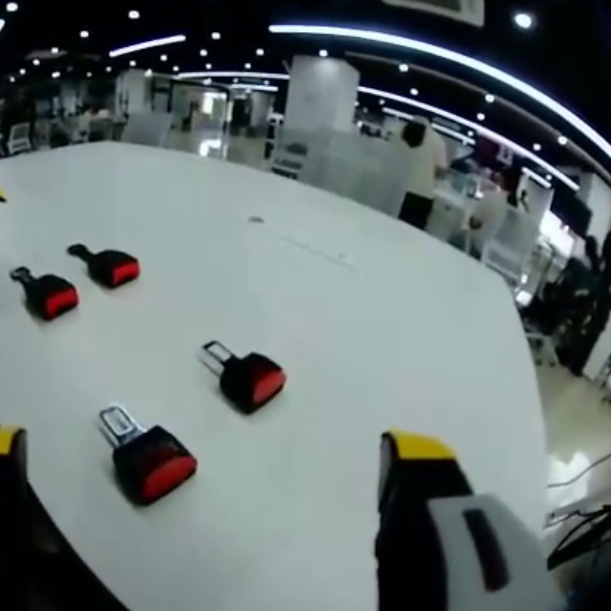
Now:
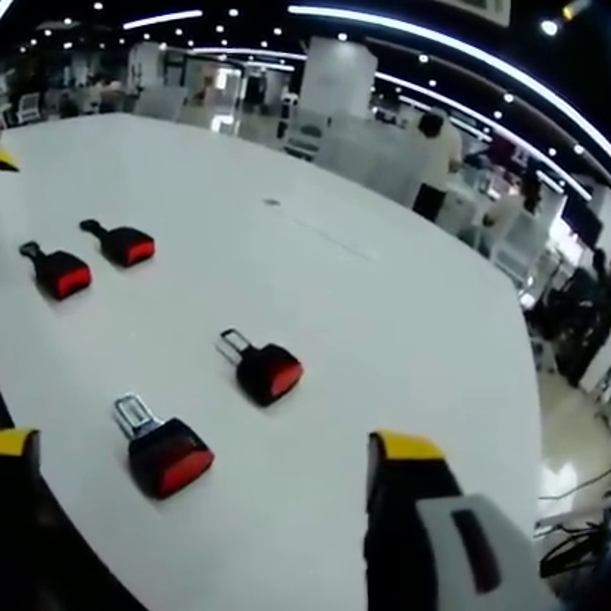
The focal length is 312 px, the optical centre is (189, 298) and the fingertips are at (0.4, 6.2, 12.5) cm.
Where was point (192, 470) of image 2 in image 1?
[174, 476]
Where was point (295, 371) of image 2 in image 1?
[277, 378]
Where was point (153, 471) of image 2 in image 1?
[136, 478]
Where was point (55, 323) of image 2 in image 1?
[44, 342]
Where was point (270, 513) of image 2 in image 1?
[256, 517]
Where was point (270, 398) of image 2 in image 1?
[253, 405]
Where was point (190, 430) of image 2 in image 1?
[172, 436]
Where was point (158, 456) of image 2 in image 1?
[140, 463]
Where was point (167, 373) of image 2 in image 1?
[150, 384]
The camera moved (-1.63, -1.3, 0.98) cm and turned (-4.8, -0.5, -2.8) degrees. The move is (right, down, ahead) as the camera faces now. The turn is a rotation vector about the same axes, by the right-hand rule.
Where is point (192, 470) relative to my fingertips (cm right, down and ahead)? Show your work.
In image 1: (174, 476)
Lens distortion: noticeable, but triangulation still works here
Without the rotation = (174, 476) rotated by (4.8, 0.5, 2.8) degrees = (170, 442)
Parallax in y = 442 - 470 = -28 px
Pixels from centre = 442 - 298 = 144 px
Depth = (focal length * move down - pixels from centre * move ahead) / parallax = (312 * (-1.3) - 144 * 0.98) / (-28) = (-405.6 - 141.12) / (-28) = -546.72 / (-28) = 19.5 cm
Right of the camera: about 0.2 cm
Down from the camera: about 12.1 cm
From the fingertips = (right, down, depth) - fingertips = (0.2, 12.1, 19.5) - (0.4, 6.2, 12.5) = (-0.2, 5.9, 7.0) cm
Would the fingertips close on that exact spot? no
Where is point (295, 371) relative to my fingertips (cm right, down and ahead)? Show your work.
In image 1: (277, 378)
Lens distortion: too large to triangulate
Estimated depth: about 27.1 cm
Right of the camera: about 9.7 cm
Down from the camera: about 6.8 cm
From the fingertips = (right, down, depth) - fingertips = (9.7, 6.8, 27.1) - (0.4, 6.2, 12.5) = (9.3, 0.6, 14.6) cm
Would the fingertips close on that exact spot? no
